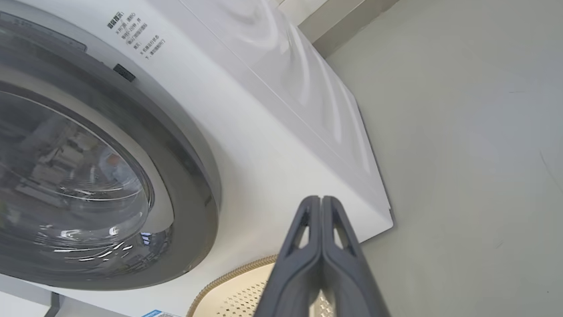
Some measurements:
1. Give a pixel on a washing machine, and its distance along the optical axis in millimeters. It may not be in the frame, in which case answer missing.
<257, 105>, 350 mm
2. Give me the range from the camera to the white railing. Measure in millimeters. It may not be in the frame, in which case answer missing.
missing
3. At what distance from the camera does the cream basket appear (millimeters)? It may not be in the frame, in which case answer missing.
603
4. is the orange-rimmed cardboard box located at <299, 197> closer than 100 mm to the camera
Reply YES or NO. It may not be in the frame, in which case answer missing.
missing
